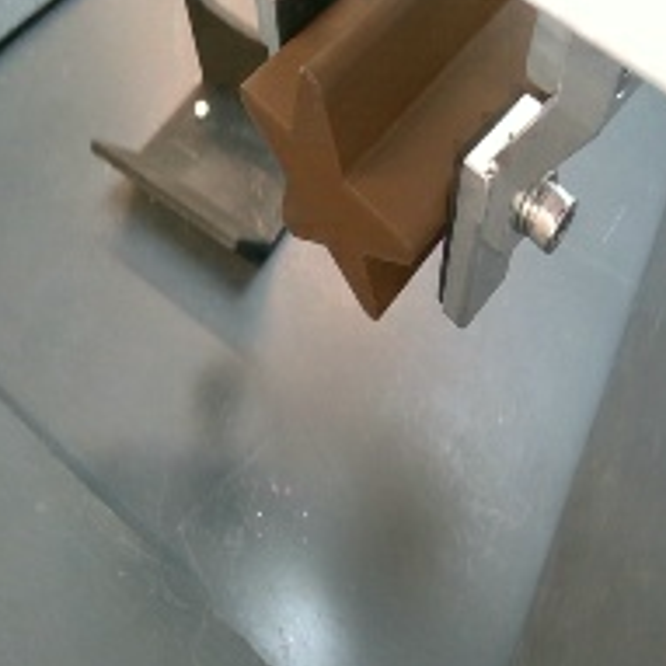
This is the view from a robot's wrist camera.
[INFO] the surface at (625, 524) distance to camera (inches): 9.2
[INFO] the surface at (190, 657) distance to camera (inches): 9.3
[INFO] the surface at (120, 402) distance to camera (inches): 12.4
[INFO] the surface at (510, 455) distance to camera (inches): 11.3
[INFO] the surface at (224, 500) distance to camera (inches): 11.4
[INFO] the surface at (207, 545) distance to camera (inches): 11.0
